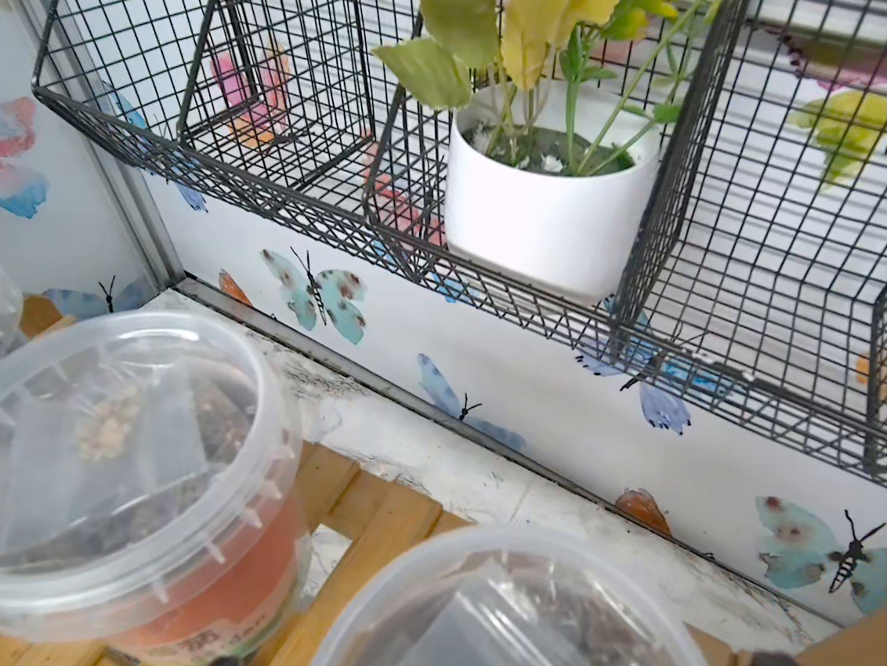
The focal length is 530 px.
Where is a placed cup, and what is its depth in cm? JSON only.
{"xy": [103, 504], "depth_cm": 9.9}
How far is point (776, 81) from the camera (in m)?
0.269
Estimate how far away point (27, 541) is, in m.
0.094
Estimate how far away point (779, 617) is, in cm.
44.2
